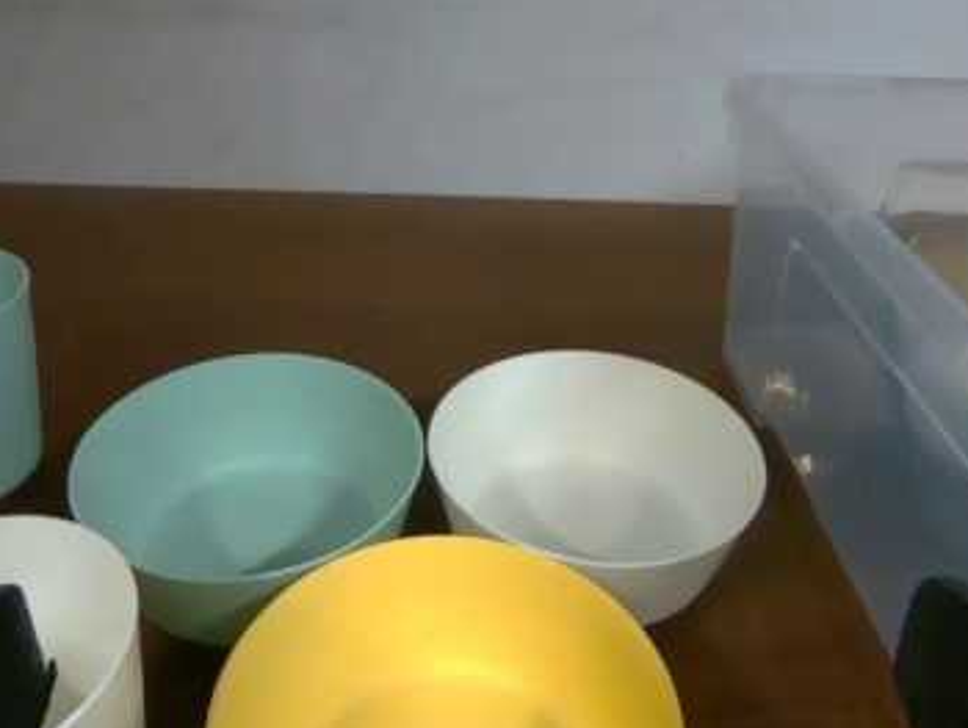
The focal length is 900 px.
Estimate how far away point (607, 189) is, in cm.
62.6
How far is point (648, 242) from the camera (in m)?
0.581
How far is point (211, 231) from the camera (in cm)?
56.8
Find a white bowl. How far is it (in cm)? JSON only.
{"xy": [598, 463], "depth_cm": 37.9}
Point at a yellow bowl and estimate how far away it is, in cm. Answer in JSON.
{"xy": [443, 682], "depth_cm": 28.3}
